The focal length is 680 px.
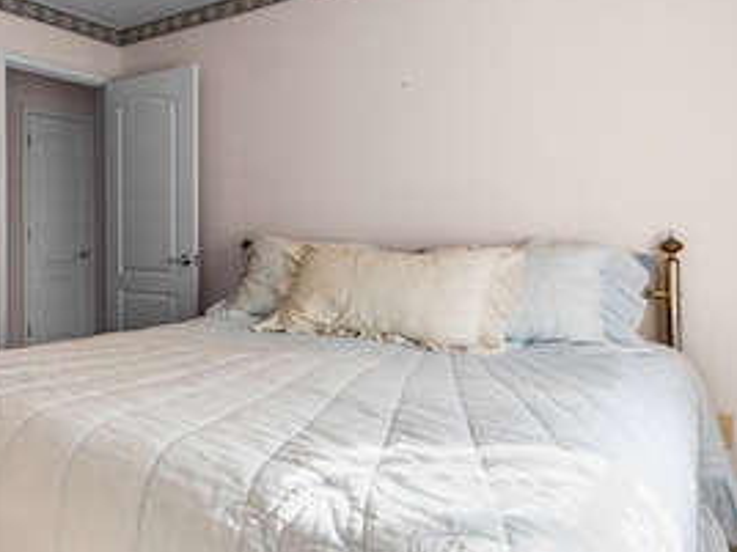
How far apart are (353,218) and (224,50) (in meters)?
1.26

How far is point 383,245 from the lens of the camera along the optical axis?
3354 mm

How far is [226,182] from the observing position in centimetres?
374

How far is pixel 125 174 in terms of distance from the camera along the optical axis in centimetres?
394

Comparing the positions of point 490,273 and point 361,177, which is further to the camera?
point 361,177

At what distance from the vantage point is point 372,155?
3360mm

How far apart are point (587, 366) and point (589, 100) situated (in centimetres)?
122

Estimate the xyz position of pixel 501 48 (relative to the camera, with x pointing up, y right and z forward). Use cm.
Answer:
(98, 52, 308)

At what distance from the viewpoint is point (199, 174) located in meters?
3.78

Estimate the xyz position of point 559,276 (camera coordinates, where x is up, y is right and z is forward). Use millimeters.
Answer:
(10, 618, 2632)

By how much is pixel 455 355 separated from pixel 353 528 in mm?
1434

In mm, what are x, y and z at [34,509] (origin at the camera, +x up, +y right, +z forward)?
(-443, -632, 1199)

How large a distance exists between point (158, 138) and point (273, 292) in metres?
1.41

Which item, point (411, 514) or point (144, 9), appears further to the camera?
point (144, 9)

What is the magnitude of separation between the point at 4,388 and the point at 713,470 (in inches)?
84.7

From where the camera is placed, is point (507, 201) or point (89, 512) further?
point (507, 201)

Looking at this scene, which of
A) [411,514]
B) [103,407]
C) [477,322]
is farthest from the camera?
[477,322]

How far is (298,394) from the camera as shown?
168 cm

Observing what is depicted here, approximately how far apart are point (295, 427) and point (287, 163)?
2375 millimetres

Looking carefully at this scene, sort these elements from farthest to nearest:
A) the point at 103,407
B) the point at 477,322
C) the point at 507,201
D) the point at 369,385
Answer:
the point at 507,201
the point at 477,322
the point at 369,385
the point at 103,407

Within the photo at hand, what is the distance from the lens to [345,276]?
267 centimetres

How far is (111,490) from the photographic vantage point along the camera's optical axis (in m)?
1.13

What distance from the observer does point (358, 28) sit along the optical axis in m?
3.35
